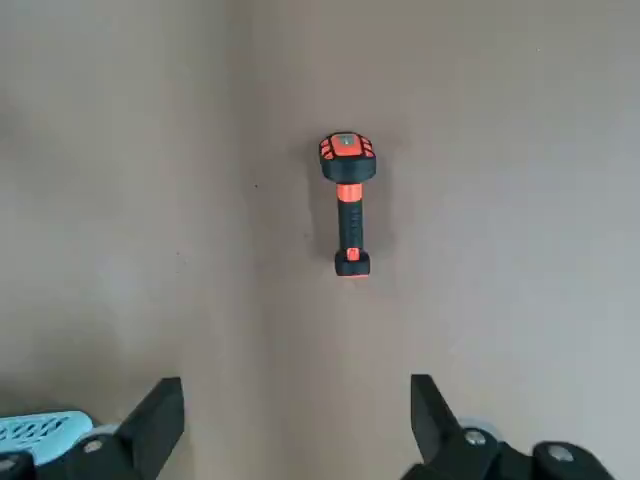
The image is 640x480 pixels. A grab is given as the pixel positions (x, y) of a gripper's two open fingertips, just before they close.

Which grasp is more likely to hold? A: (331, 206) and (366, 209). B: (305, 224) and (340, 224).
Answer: A

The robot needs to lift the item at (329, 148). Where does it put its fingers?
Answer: [[329, 203], [368, 204]]

